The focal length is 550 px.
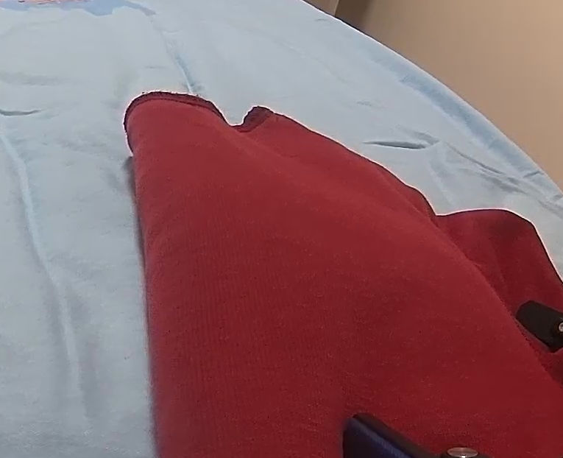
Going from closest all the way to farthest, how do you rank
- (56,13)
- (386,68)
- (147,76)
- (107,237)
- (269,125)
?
(107,237) → (269,125) → (147,76) → (56,13) → (386,68)

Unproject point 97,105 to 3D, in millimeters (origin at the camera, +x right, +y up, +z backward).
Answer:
(-124, 88, -362)

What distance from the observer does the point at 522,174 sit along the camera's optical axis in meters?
0.605

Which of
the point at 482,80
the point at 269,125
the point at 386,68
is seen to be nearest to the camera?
the point at 269,125

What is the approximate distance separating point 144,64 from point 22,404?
1.300ft

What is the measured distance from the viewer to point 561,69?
1544 mm

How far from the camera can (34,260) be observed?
0.672 ft

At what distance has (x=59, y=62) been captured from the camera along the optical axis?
430 mm

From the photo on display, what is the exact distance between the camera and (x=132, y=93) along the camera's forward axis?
15.95 inches

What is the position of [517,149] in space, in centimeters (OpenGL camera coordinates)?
(29.1, 10.0, -62.5)

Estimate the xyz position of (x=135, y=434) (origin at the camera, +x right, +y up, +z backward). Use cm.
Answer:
(-4.3, -6.2, -15.3)

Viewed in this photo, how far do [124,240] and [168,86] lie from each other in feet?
0.800

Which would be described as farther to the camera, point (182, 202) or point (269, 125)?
point (269, 125)

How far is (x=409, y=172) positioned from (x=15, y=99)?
0.311 meters

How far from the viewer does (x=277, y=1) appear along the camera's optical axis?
1.023 meters

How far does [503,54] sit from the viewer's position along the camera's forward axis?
1.786 m

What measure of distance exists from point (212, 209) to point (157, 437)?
0.089 m

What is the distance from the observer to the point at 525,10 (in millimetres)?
1683

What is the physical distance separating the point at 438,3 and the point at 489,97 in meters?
0.537

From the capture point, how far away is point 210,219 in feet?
0.654

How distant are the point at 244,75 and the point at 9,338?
421mm

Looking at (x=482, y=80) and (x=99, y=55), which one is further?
(x=482, y=80)

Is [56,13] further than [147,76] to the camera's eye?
Yes
